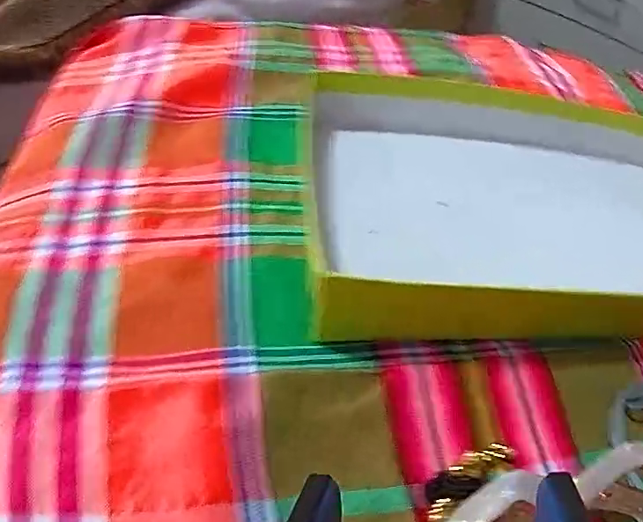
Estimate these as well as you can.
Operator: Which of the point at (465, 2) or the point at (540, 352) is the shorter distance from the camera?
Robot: point at (540, 352)
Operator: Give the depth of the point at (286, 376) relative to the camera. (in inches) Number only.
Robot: 7.0
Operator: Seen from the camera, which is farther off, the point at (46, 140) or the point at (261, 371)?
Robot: point at (46, 140)
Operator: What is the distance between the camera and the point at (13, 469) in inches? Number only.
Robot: 5.7
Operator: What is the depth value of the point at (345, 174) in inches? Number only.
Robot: 10.4
